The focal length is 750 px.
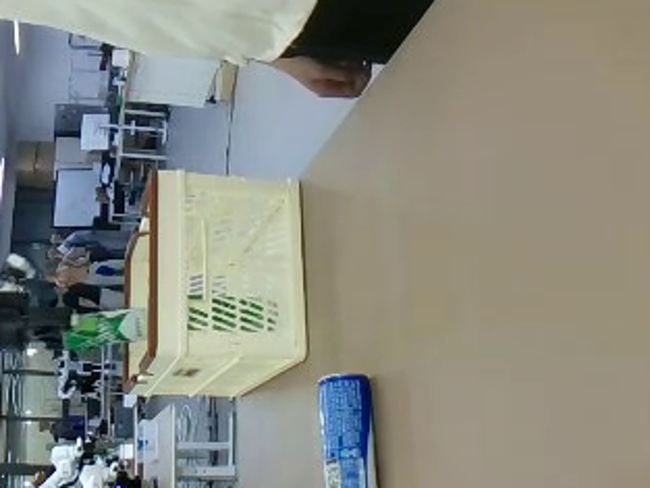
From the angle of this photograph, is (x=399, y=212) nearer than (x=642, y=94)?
No

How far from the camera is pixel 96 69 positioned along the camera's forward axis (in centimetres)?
483.4

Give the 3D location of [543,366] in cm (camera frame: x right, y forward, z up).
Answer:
(15.3, 49.8, -8.1)

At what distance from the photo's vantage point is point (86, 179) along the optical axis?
4742 mm

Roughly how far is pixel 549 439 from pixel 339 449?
285mm

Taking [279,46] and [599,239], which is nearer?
[599,239]

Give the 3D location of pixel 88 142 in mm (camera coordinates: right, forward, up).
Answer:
(-1549, 4750, 701)

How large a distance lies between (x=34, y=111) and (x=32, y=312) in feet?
13.491

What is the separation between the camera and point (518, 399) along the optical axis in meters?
0.521

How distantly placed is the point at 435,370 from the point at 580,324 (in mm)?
200

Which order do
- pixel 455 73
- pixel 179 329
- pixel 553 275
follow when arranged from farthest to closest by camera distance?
pixel 179 329
pixel 455 73
pixel 553 275

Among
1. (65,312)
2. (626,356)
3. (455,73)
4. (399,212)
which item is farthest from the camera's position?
(65,312)

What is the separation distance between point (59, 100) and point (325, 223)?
433.0 centimetres

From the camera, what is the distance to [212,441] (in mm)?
3565

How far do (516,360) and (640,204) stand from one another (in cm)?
16.2

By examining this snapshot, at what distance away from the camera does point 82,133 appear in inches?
187.54

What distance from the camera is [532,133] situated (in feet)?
1.740

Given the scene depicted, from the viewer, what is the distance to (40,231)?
4.694m

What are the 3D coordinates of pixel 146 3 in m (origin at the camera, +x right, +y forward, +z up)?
(-0.168, 0.696, 0.241)

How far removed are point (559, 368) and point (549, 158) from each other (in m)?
0.144

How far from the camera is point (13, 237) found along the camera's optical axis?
183.02 inches

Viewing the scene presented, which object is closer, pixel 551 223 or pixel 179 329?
pixel 551 223

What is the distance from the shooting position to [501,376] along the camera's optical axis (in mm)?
547
